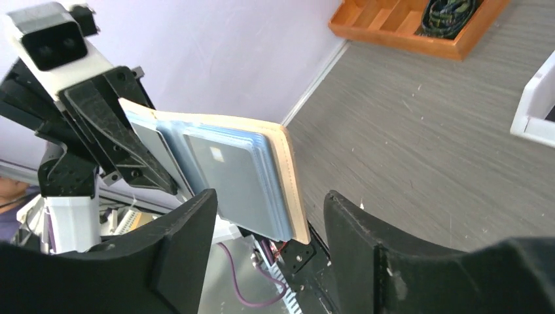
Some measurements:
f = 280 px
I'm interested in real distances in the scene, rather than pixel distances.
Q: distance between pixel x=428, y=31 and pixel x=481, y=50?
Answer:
90 millimeters
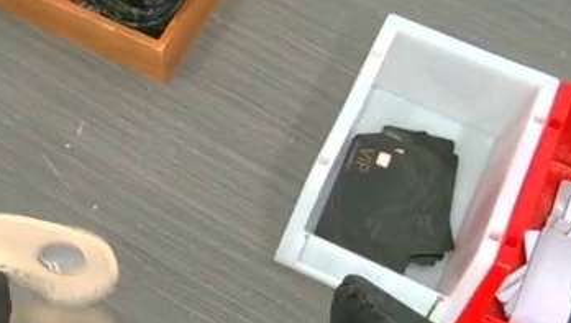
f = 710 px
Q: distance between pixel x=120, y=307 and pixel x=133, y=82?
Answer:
180 millimeters
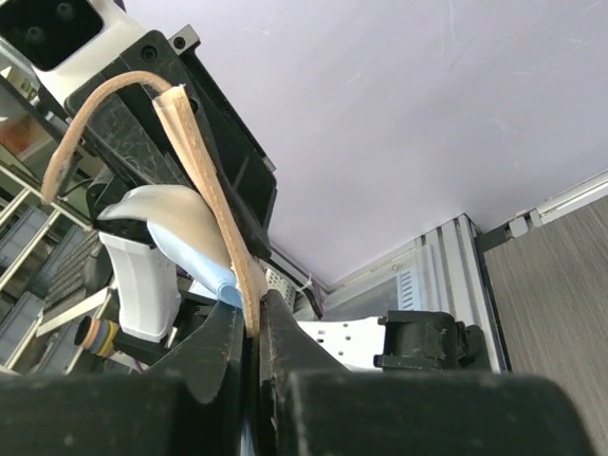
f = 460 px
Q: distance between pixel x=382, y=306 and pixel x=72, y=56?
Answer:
608 millimeters
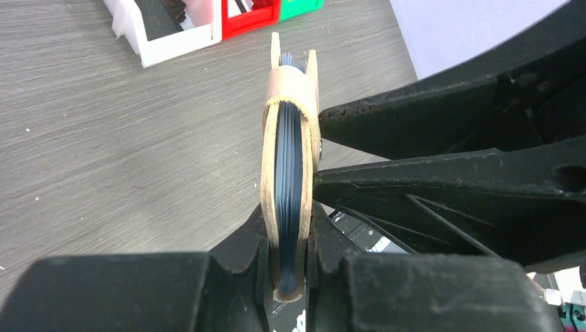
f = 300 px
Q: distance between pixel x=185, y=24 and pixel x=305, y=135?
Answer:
403 millimeters
